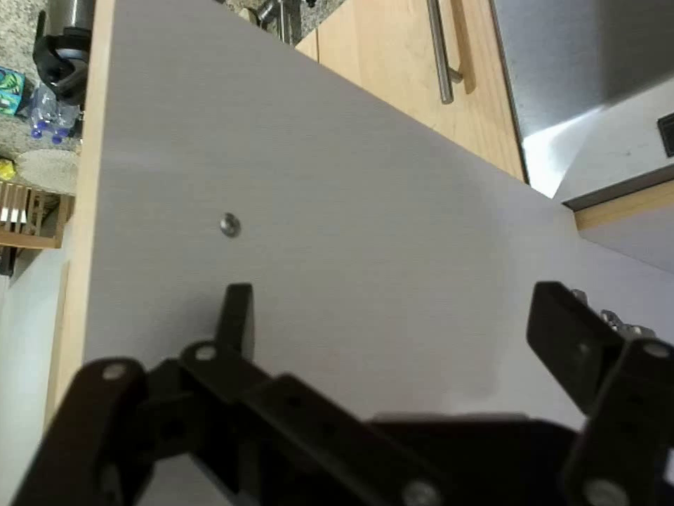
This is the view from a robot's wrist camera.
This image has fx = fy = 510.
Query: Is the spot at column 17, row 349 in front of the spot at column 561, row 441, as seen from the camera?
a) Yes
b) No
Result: b
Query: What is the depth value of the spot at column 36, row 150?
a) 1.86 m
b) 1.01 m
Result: a
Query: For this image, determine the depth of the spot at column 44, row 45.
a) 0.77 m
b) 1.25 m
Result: b
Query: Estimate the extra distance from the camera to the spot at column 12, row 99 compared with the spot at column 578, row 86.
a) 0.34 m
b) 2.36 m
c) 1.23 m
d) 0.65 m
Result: c
